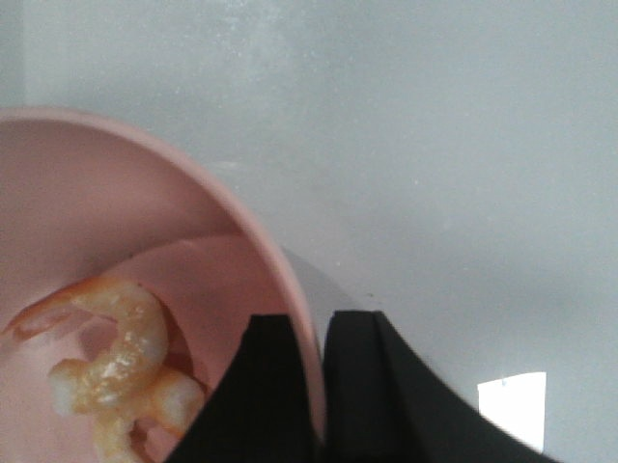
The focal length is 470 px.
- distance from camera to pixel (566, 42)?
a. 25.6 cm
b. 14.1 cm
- b
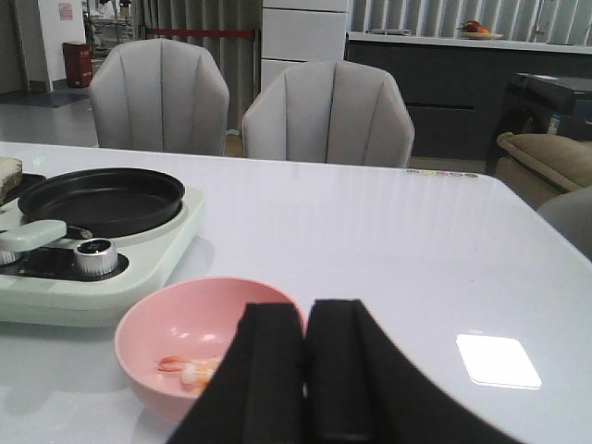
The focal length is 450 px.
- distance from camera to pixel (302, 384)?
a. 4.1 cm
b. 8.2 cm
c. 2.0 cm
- b
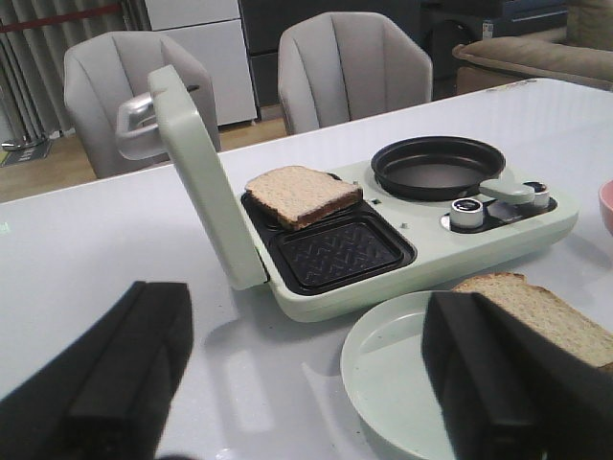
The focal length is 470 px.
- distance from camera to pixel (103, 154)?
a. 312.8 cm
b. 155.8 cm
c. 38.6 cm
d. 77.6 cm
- b
